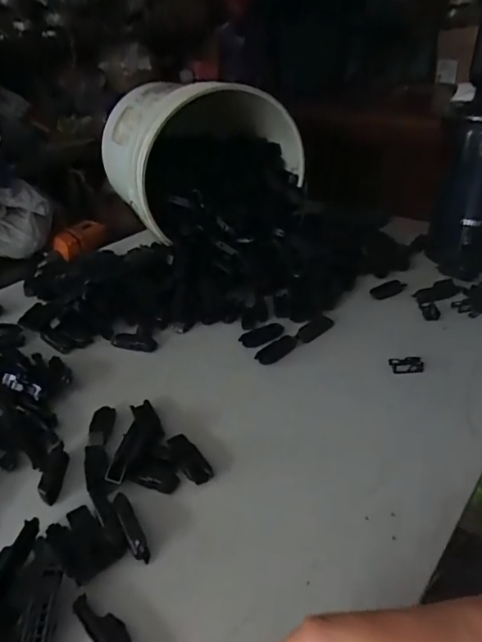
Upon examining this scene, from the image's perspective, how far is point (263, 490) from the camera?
444mm

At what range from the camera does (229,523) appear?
0.42m

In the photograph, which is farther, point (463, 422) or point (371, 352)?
point (371, 352)

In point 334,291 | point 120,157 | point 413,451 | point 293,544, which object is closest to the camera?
point 293,544

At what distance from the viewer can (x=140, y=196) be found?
81.2 centimetres

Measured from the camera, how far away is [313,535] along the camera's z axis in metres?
0.41

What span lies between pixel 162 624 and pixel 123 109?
921 millimetres

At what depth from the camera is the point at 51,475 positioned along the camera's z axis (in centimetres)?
47.0

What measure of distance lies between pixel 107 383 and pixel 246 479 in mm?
240

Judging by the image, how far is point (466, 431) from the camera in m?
0.51

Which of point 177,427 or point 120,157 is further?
point 120,157

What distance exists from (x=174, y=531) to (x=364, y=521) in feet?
0.55

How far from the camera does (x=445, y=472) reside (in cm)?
46.1

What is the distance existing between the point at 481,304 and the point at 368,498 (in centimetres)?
41.4

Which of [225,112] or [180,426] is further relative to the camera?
[225,112]

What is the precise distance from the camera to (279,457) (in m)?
0.48

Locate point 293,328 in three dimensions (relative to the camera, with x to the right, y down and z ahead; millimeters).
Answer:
(75, 11, 684)

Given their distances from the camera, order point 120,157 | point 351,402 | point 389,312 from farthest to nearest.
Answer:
1. point 120,157
2. point 389,312
3. point 351,402

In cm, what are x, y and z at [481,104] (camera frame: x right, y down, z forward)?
(43.0, -38.7, 85.3)

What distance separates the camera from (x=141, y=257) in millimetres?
798

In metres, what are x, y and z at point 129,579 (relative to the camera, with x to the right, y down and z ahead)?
(-0.089, 0.206, 0.381)

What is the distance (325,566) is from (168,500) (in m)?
0.15

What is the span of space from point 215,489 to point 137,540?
0.09 m
